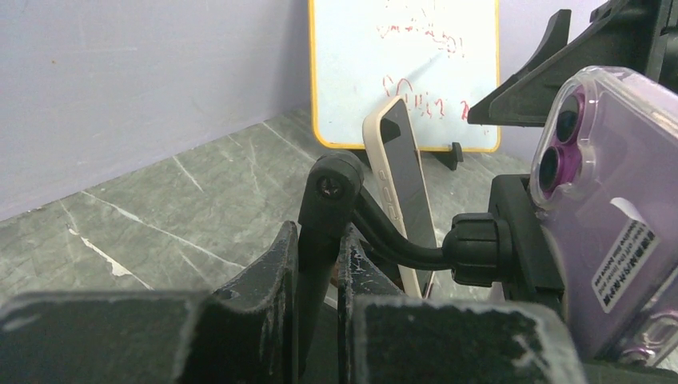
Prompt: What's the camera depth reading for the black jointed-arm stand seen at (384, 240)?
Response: around 127 millimeters

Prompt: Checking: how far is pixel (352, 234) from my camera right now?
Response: around 129 millimeters

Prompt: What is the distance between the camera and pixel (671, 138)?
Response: around 71 millimeters

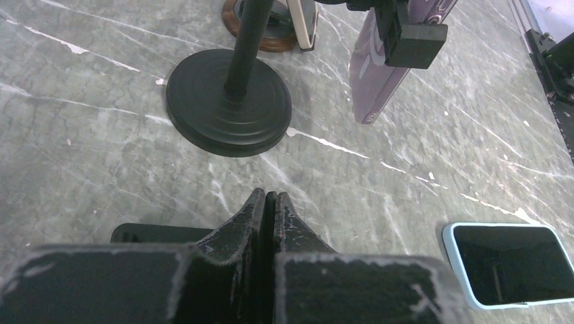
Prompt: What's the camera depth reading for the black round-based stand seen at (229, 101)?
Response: around 252 millimeters

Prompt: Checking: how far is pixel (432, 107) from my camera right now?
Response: around 375 millimeters

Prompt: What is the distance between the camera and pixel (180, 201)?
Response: around 215 millimeters

